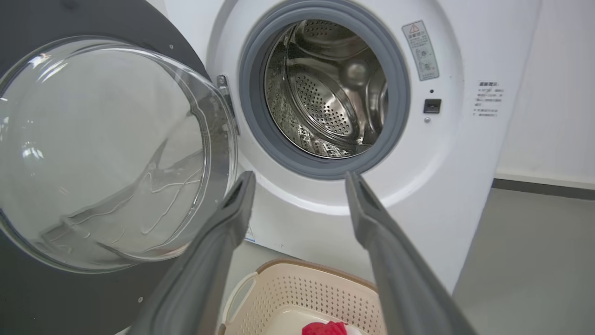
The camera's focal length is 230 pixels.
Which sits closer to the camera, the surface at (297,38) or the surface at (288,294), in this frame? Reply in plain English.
Should be the surface at (288,294).
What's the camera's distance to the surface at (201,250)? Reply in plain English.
I'd say 70 mm.
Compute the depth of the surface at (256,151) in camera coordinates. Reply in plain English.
Roughly 571 mm.
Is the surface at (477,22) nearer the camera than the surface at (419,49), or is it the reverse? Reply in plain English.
Going with the surface at (477,22).
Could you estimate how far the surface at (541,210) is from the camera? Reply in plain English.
That's 753 mm.
